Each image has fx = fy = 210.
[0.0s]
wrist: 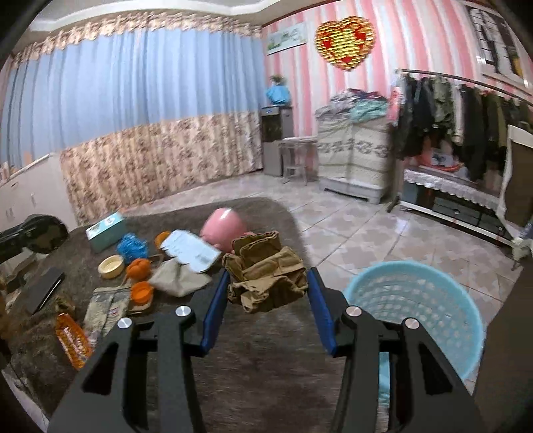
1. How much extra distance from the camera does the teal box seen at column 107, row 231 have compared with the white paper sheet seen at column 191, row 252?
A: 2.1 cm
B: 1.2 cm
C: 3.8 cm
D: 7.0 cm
D: 7.0 cm
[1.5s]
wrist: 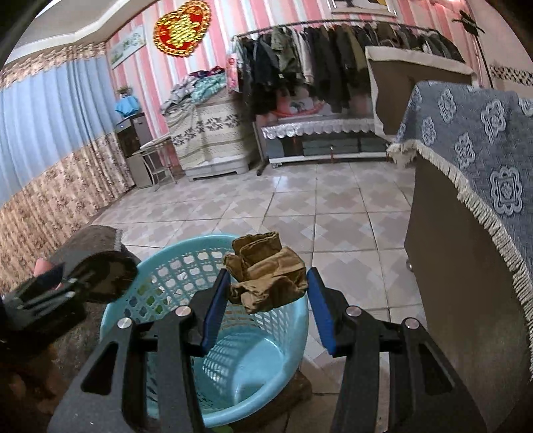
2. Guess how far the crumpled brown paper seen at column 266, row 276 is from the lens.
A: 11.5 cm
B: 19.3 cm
A: 11.5 cm
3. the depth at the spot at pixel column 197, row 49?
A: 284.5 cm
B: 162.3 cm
B: 162.3 cm
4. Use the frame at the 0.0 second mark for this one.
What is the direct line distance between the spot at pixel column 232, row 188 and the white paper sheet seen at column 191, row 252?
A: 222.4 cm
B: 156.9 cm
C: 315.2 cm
A: 222.4 cm
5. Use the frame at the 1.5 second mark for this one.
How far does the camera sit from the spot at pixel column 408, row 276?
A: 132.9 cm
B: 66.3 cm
B: 66.3 cm
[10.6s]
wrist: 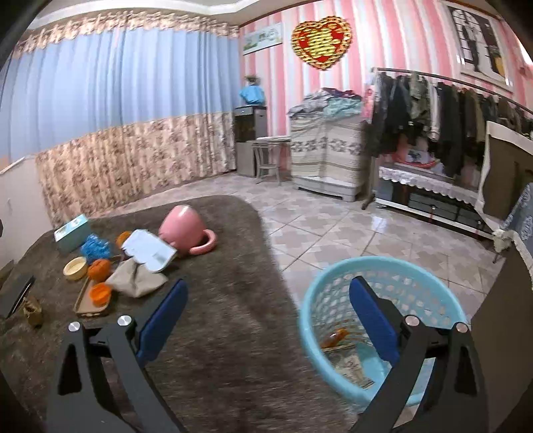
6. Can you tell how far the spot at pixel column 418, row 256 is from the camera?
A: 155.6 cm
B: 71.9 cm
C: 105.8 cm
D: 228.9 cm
C: 105.8 cm
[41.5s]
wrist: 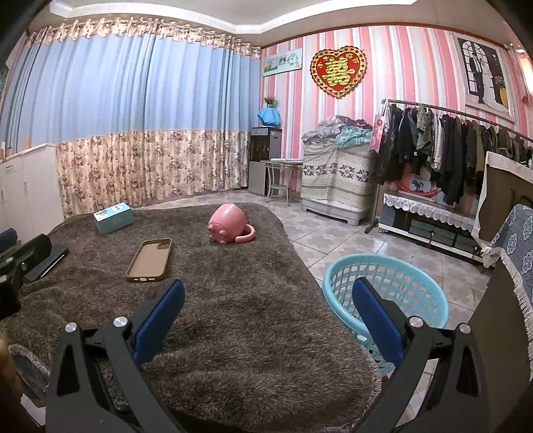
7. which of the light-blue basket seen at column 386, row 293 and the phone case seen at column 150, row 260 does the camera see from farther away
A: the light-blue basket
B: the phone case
A: the light-blue basket
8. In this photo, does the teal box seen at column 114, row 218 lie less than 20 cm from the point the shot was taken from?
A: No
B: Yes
A: No
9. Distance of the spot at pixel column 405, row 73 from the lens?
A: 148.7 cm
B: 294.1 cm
A: 148.7 cm
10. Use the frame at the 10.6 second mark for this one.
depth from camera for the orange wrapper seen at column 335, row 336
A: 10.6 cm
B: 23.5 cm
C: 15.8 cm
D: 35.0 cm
D: 35.0 cm
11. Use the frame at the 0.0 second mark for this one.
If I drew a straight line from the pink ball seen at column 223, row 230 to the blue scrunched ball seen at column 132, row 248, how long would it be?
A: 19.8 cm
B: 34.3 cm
A: 19.8 cm
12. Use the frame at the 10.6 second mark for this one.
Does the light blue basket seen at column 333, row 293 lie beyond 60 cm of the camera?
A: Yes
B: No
B: No
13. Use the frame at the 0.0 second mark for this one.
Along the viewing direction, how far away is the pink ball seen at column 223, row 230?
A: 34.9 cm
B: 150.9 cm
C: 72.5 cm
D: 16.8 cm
A: 34.9 cm
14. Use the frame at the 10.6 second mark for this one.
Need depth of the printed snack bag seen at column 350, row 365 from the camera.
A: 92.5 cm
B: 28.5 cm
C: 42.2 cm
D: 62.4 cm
B: 28.5 cm
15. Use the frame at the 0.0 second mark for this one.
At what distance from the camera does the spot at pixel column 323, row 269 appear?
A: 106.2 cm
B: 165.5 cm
A: 106.2 cm
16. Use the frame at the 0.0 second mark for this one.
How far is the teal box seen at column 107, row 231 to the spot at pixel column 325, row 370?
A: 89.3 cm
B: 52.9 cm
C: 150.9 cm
B: 52.9 cm
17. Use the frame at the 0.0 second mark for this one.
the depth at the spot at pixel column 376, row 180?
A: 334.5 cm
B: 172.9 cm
B: 172.9 cm
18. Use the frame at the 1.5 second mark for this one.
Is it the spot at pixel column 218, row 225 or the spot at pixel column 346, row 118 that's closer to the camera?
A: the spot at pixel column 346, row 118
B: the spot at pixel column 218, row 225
B: the spot at pixel column 218, row 225
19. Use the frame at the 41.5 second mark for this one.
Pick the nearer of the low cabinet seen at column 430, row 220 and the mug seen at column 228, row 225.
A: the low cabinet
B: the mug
B: the mug
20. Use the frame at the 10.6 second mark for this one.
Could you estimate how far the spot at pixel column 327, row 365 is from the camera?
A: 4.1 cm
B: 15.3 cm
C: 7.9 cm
B: 15.3 cm
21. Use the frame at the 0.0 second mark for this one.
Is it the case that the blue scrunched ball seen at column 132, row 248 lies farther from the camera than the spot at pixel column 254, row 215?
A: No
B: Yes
A: No
